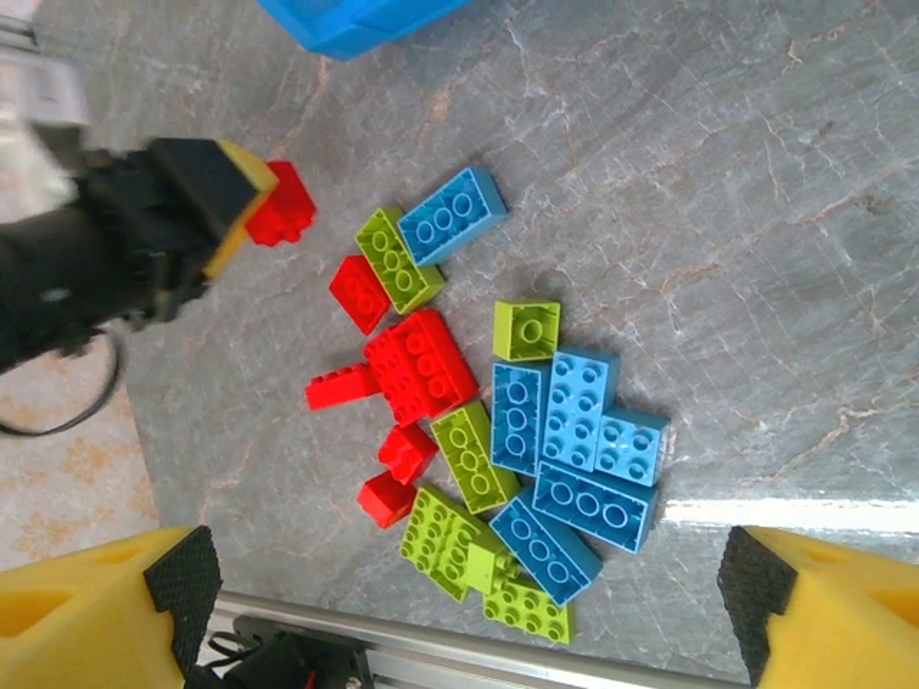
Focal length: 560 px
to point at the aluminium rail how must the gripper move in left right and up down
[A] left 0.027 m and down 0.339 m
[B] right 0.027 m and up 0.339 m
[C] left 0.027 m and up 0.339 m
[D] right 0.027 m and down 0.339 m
A

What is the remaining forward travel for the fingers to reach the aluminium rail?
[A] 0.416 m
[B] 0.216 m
B

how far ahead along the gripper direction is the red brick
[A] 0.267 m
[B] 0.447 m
A

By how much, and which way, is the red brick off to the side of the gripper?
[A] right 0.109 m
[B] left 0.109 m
B

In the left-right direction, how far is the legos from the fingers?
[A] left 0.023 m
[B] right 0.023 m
B

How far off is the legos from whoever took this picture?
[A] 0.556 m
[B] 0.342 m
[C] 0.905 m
B

